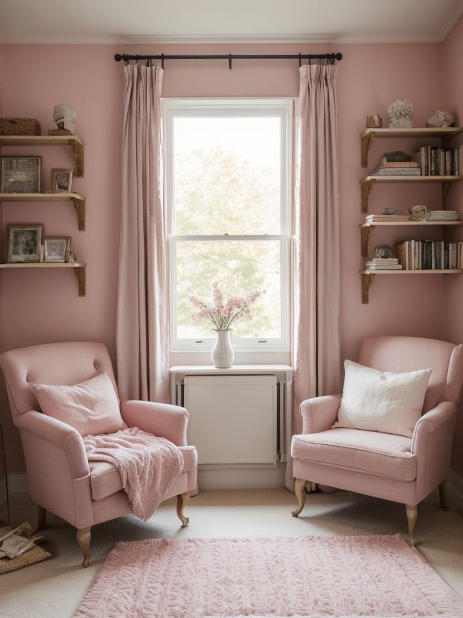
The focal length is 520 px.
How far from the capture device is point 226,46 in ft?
10.9

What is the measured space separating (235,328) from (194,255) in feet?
1.81

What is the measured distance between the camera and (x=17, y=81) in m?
3.28

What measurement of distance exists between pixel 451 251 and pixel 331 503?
1.66 meters

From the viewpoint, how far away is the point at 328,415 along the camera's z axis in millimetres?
2998

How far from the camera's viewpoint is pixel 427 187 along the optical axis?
11.0ft

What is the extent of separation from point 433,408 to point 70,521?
1.90 metres

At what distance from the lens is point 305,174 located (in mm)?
3270

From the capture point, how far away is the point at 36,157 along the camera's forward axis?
3258 mm

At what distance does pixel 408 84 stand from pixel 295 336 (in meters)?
1.77

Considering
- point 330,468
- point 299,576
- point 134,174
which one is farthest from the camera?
point 134,174

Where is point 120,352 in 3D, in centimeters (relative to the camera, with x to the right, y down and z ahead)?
(-69, 27, 324)

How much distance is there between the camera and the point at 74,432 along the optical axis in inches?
93.2

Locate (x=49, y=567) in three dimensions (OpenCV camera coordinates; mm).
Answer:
(-826, 1173, 2371)

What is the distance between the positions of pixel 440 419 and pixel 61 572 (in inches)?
75.6

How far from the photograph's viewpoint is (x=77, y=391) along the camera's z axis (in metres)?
2.81

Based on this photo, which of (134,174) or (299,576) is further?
(134,174)

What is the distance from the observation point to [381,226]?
3363mm

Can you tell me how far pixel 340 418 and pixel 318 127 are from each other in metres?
1.78

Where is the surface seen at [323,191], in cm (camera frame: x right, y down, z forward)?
(57, -73, 325)

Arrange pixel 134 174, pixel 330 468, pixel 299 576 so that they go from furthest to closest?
pixel 134 174, pixel 330 468, pixel 299 576

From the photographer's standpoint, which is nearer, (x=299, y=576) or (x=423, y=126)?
(x=299, y=576)
